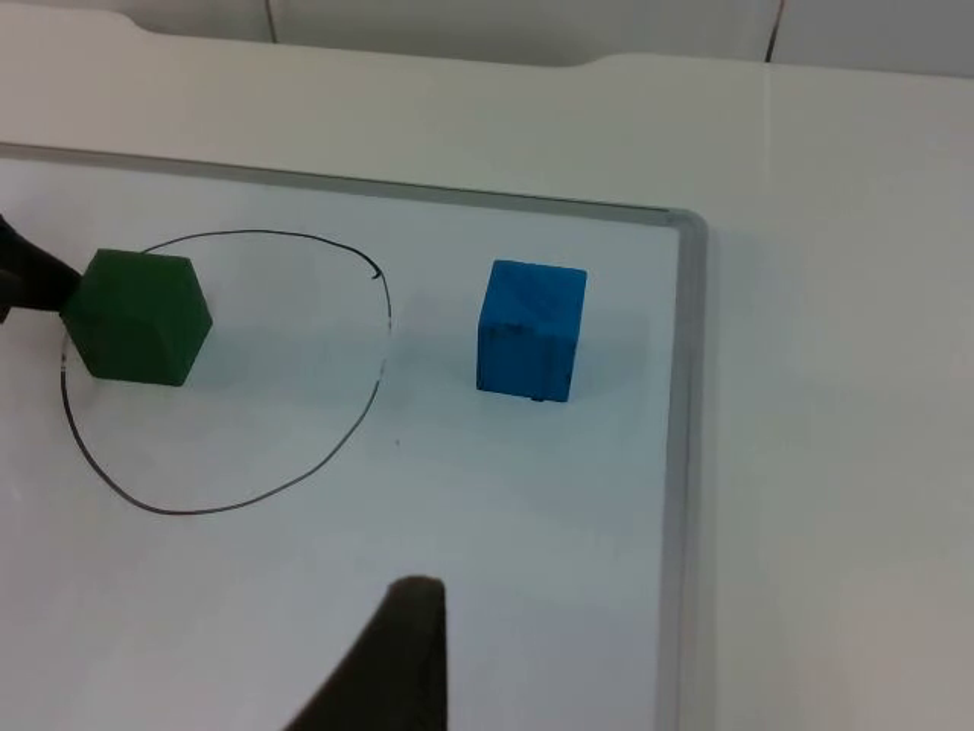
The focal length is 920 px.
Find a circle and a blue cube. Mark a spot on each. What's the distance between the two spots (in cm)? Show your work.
Circle: pixel (366, 398), depth ≈ 49.4 cm
Blue cube: pixel (531, 328), depth ≈ 45.5 cm
Offset in the image plane ≈ 9.3 cm
Depth offset = 49.4 − 45.5 = 3.9 cm
Total distance = √(offset in the image plane² + depth offset²) = √(9.3² + 3.9²) = 10.1 cm
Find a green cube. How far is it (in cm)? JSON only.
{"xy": [136, 319], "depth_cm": 45.9}
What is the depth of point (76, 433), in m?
0.48
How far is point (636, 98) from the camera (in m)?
0.69
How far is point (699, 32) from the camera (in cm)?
72.2
